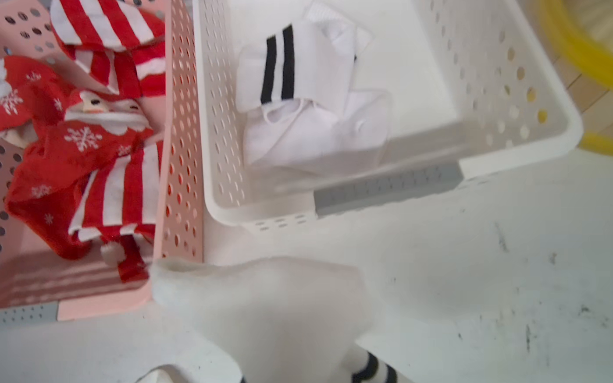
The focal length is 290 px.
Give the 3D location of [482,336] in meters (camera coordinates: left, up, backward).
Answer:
(-0.120, -0.094, -0.212)

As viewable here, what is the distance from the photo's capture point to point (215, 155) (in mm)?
195

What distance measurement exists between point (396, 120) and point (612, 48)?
130 mm

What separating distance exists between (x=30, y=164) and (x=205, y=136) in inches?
5.89

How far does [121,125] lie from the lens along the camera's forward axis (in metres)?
0.256

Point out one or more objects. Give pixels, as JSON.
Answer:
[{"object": "white striped sock", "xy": [276, 314]}]

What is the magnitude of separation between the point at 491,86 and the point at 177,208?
236 millimetres

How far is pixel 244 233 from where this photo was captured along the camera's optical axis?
0.251 metres

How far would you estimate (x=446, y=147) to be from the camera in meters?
0.263

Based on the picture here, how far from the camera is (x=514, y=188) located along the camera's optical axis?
9.81 inches

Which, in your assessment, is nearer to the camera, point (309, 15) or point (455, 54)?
point (455, 54)

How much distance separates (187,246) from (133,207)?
61 mm

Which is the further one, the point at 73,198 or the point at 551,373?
the point at 73,198

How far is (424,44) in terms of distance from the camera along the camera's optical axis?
0.304 meters

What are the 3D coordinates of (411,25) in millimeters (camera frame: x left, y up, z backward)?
(-99, 150, -314)

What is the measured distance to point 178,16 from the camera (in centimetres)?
25.2

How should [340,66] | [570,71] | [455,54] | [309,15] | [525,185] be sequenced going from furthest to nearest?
[309,15], [340,66], [455,54], [525,185], [570,71]

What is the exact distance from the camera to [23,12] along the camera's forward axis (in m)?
0.279
